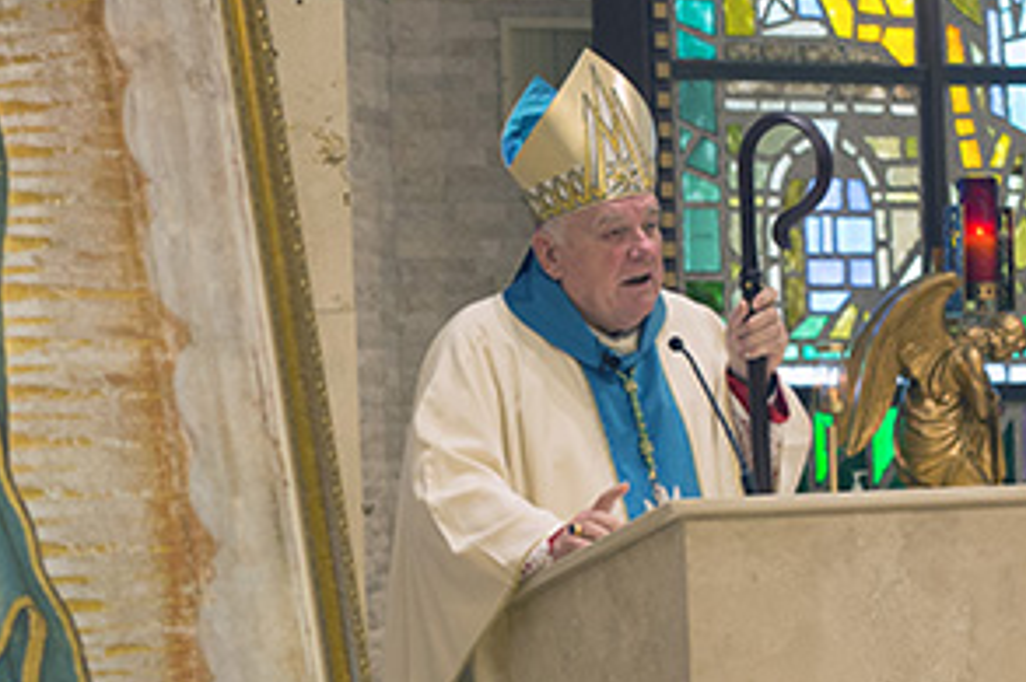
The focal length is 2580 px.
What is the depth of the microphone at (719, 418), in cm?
440.6
